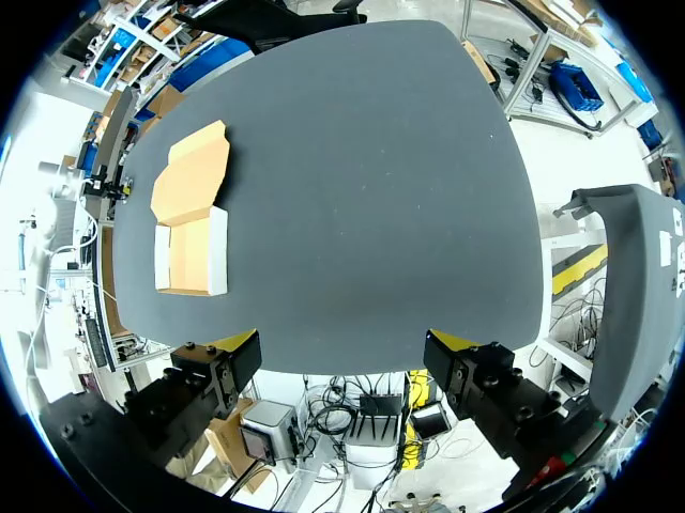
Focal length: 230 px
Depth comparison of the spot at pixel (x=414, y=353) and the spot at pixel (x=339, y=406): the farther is the spot at pixel (x=339, y=406).
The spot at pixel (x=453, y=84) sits 25.9 centimetres from the camera.
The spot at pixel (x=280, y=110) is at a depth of 33.1 centimetres.
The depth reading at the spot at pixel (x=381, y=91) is 28.9 centimetres.
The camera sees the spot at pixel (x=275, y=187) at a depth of 32.5 centimetres.
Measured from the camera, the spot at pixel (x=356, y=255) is 29.3 centimetres away.
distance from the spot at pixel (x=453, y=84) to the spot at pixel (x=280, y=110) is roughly 30.4 centimetres
